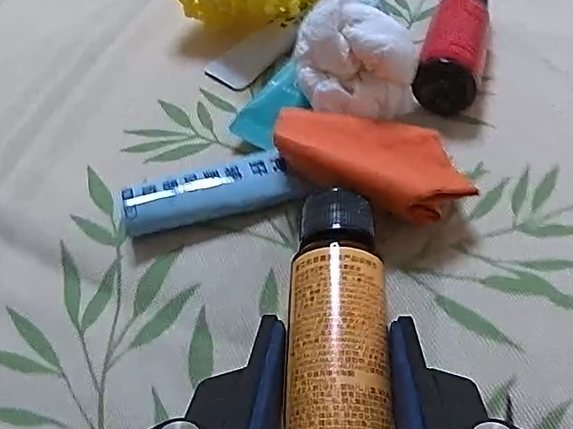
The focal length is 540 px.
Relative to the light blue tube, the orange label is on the right in the image.
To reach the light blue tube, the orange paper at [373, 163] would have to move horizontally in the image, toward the left.
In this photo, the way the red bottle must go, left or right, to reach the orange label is left.
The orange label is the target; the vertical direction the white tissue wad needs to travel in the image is down.
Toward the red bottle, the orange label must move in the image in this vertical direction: up.
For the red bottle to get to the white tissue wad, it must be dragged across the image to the left.
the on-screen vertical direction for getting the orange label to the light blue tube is up
